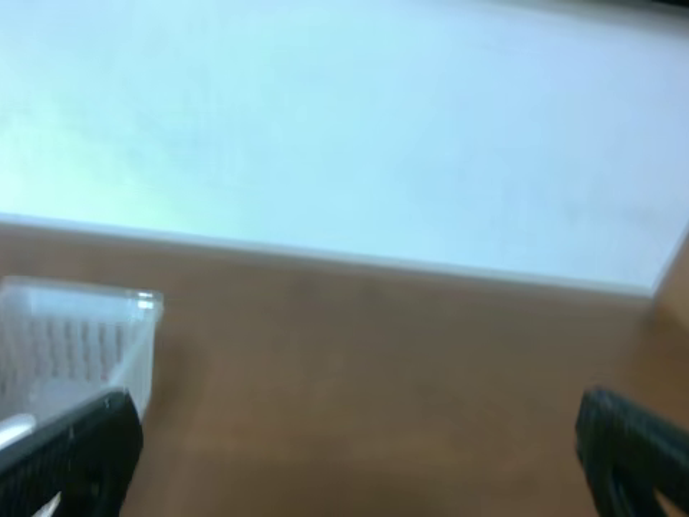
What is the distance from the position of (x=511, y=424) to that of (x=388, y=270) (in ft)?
0.981

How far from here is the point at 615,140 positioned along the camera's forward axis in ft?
2.005

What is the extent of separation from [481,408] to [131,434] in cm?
41.0

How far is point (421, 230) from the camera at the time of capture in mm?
663

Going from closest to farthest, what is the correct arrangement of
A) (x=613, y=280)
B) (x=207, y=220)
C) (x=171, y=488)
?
(x=171, y=488) → (x=207, y=220) → (x=613, y=280)

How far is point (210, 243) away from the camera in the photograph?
0.664 m

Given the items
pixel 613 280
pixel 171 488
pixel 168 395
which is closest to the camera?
pixel 171 488

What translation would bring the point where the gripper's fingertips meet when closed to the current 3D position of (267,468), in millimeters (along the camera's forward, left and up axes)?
(259, 59, -126)

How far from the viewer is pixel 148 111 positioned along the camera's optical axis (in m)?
0.574

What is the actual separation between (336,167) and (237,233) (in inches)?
6.61

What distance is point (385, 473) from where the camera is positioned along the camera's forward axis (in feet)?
1.204

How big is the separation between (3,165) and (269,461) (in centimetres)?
52.9

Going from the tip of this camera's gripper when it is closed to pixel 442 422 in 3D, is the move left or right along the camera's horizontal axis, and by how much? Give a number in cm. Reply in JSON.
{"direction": "right", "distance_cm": 8.9}

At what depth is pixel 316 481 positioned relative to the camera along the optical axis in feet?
1.152

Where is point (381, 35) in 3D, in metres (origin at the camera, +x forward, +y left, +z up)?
(0.542, -0.043, 0.262)

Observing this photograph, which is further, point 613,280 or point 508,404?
point 613,280

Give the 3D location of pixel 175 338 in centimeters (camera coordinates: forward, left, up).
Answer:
(47.7, 17.2, -8.1)

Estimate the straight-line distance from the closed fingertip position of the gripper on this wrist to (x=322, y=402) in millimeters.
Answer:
345

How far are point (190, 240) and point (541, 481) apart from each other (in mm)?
514

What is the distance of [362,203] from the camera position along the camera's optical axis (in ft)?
2.101

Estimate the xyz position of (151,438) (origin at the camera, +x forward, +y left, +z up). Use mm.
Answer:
(363, 150, -140)

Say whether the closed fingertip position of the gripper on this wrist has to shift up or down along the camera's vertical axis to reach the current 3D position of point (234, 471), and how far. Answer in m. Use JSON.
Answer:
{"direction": "down", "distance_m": 0.125}

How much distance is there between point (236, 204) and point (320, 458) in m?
0.374

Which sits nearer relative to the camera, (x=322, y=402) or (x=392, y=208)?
(x=322, y=402)

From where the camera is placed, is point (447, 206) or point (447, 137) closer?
point (447, 137)

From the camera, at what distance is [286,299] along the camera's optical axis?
57.4 centimetres

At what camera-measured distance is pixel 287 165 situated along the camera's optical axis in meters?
0.611
